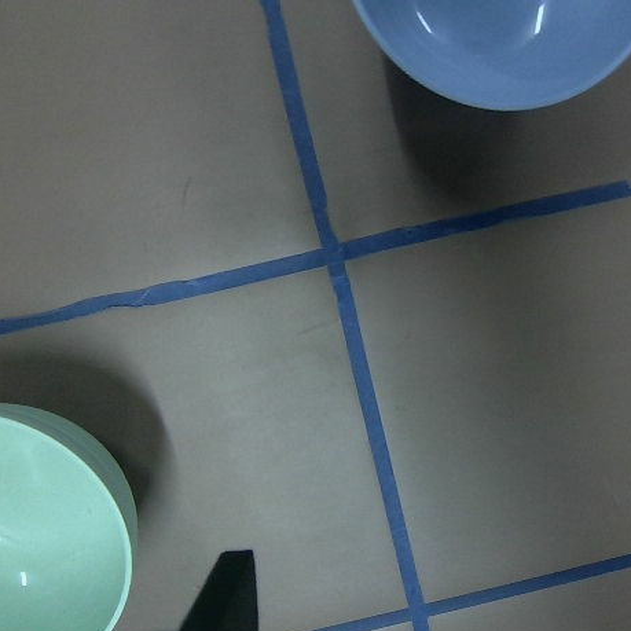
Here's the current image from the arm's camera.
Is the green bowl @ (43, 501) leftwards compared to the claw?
Yes.
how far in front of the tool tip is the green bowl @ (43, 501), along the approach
About 20 centimetres, forward only.
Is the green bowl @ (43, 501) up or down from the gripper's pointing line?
It's down in the gripper's frame.
